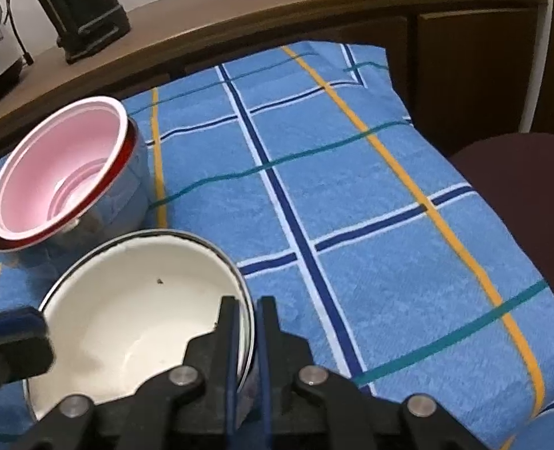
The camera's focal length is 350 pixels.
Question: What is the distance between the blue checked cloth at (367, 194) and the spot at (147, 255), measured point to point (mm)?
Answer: 134 mm

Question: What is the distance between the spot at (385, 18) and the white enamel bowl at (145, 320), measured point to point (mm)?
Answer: 485 mm

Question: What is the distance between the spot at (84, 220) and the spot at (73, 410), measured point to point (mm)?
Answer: 118 mm

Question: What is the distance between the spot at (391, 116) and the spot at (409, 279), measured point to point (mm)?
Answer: 146 mm

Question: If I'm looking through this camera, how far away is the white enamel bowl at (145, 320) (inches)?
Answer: 6.4 in

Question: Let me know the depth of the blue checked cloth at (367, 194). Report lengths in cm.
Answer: 21.2 cm

